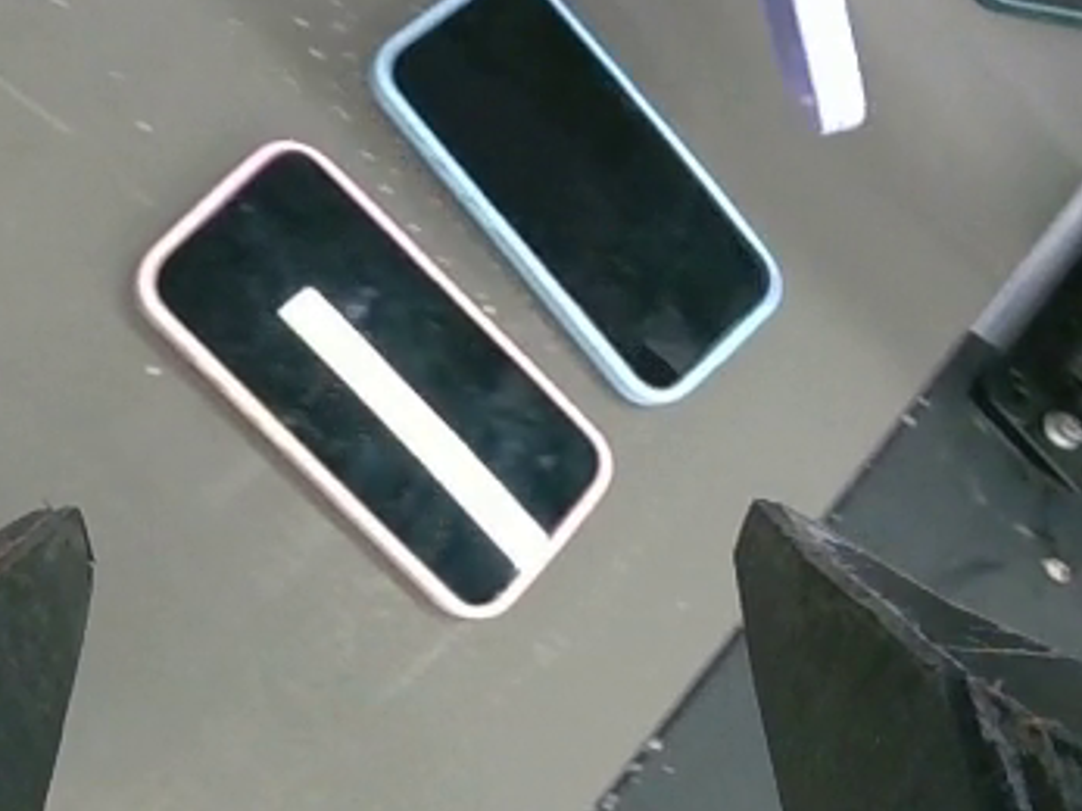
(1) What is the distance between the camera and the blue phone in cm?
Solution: 41.5
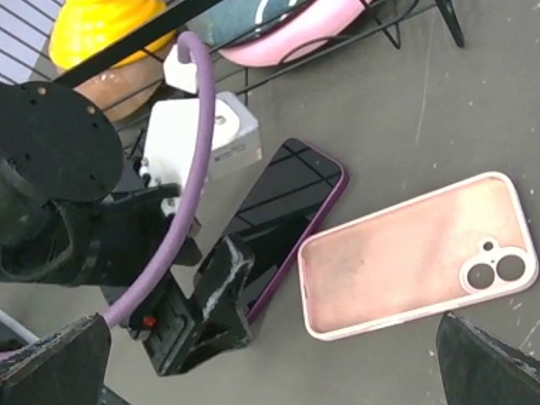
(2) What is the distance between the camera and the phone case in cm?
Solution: 36.0
